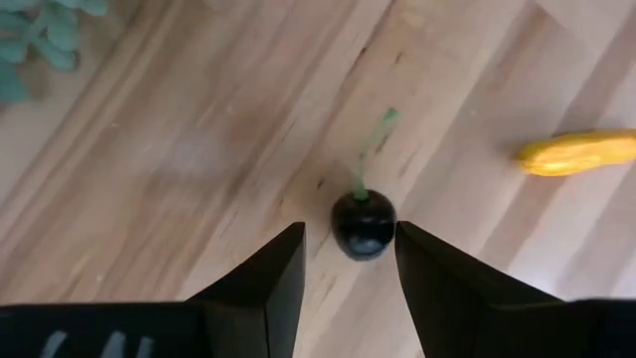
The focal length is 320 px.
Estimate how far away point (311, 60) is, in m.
0.12
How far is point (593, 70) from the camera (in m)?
0.14
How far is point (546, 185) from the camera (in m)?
0.14
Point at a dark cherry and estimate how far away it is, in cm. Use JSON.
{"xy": [363, 218], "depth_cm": 10.8}
